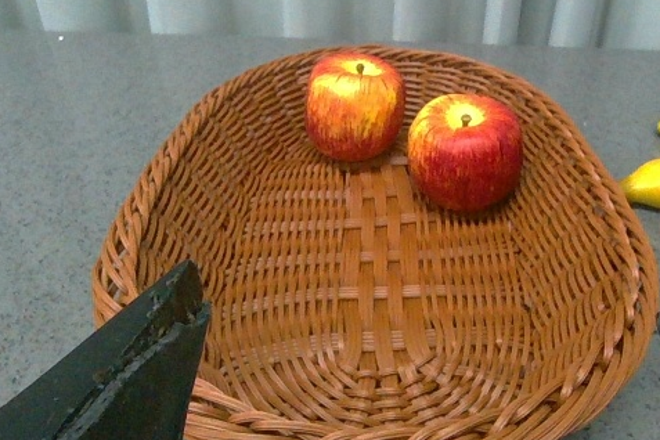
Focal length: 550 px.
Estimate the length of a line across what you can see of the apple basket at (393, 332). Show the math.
Physical size ≈ 23.0 cm
Edges: (98, 259), (653, 259)
Size in the image = 653 − 98 = 555 px
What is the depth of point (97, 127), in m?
0.46
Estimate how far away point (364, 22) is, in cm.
69.9
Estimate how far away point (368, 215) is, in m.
0.34
